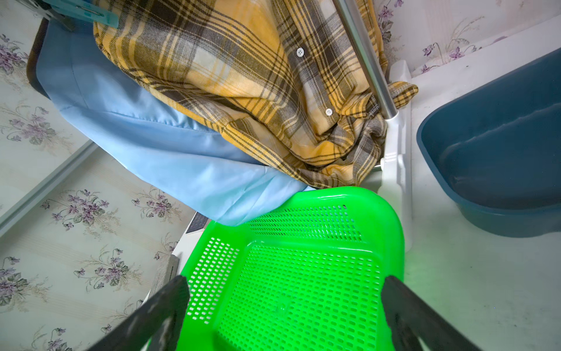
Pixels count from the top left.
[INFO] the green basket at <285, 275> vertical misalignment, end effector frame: 20 cm down
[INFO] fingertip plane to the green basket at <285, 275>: 16 cm
